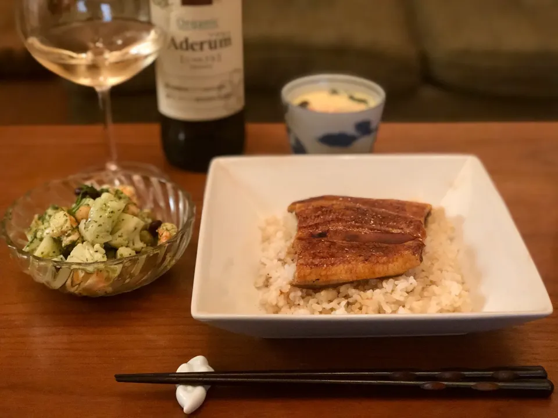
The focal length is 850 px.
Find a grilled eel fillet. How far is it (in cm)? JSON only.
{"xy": [356, 238], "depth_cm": 52.0}
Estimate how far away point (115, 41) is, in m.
0.660
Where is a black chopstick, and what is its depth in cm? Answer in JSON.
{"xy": [383, 379], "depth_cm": 45.8}
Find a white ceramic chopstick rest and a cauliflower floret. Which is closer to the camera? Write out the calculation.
White ceramic chopstick rest: at (192, 392), depth ≈ 46.1 cm
Cauliflower floret: at (102, 219), depth ≈ 51.0 cm
Comparison: 46.1 < 51.0
Closer: white ceramic chopstick rest
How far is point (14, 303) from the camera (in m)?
0.530
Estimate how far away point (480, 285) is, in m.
0.523
